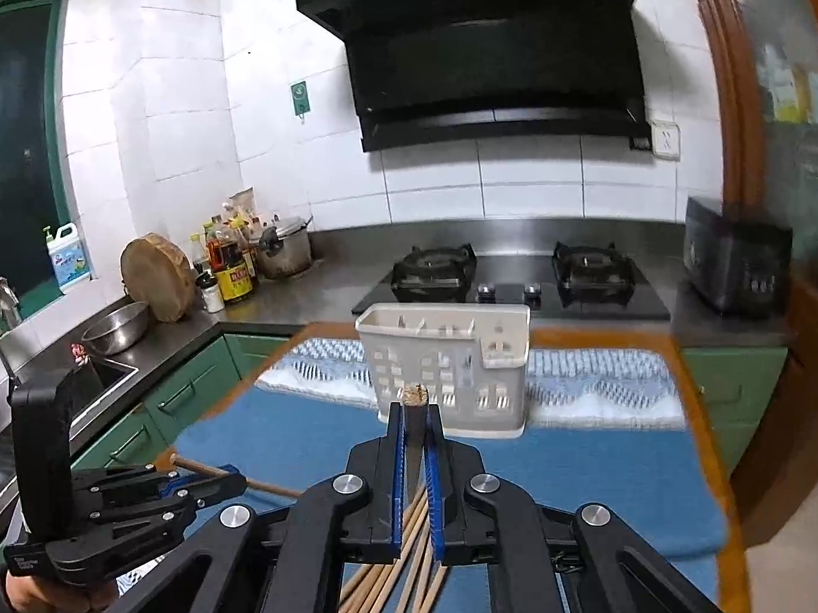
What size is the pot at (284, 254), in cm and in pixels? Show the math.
True span ~ 20.8 cm
Edges: (284, 218), (284, 277)
Span in pixels = 277 - 218 = 59 px
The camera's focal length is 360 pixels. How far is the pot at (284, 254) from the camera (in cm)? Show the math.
Depth = focal length * true span / span in pixels = 360 * 20.8 / 59 = 126.9 cm
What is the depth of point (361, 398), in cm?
52.4
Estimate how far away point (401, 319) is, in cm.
45.6
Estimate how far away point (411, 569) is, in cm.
27.3
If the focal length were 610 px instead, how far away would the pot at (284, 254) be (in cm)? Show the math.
Depth = focal length * true span / span in pixels = 610 * 20.8 / 59 = 215.1 cm
